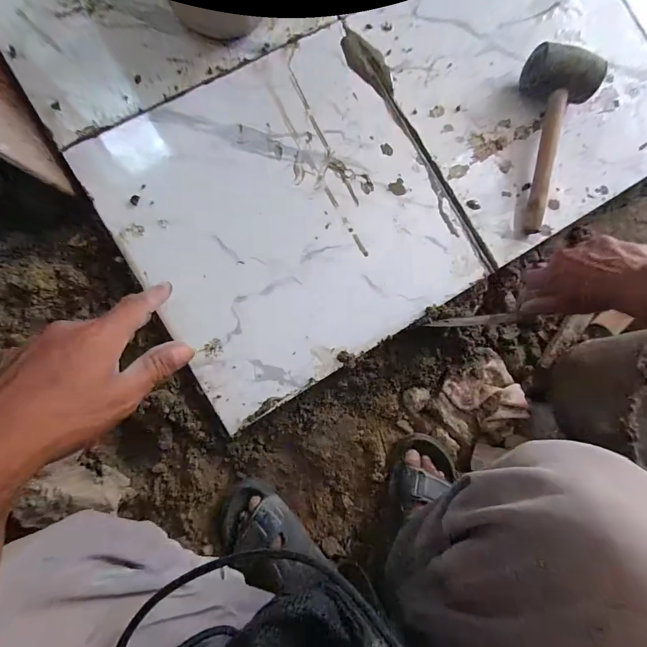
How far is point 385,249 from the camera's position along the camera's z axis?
0.547 metres

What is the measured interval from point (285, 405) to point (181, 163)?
0.411 meters

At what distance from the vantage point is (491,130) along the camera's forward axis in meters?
0.570

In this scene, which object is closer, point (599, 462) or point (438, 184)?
point (599, 462)

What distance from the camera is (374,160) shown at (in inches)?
21.93

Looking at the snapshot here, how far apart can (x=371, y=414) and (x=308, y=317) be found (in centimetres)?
18.8

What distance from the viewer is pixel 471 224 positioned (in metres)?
0.564

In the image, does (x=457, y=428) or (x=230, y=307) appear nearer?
(x=230, y=307)

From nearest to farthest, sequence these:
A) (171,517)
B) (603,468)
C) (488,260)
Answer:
(603,468), (171,517), (488,260)

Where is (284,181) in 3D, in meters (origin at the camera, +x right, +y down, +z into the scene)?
(-0.063, -0.228, 0.537)

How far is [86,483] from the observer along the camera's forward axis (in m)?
0.462

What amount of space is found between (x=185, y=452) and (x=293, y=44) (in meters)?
0.676

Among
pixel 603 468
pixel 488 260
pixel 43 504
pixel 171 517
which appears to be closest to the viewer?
pixel 603 468

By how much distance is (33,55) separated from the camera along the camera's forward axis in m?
0.517

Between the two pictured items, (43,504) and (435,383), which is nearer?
(43,504)

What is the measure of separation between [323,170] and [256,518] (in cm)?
55.0

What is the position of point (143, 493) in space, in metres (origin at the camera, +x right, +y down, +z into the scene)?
(-0.268, 0.253, 0.499)

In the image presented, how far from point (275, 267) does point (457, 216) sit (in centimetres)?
31.6

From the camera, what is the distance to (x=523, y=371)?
0.577 m

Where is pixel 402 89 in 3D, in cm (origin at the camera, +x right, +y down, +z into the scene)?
(13.5, -39.9, 57.1)

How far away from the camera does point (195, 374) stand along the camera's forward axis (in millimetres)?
501

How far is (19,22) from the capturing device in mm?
515

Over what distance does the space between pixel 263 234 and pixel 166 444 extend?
350 millimetres
